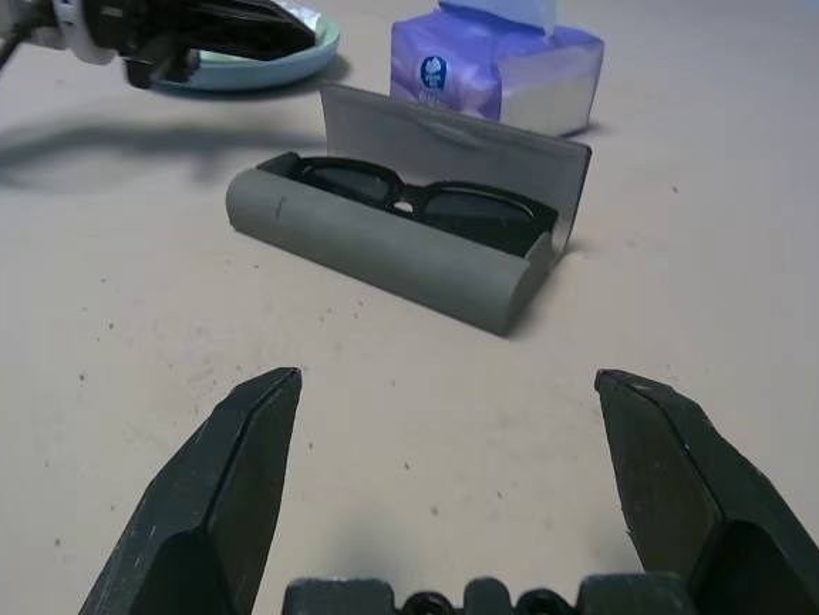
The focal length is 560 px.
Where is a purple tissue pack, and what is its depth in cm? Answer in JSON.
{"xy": [462, 60], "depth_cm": 36.2}
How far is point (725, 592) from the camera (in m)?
0.080
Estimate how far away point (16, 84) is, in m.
0.427
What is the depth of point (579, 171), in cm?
25.5
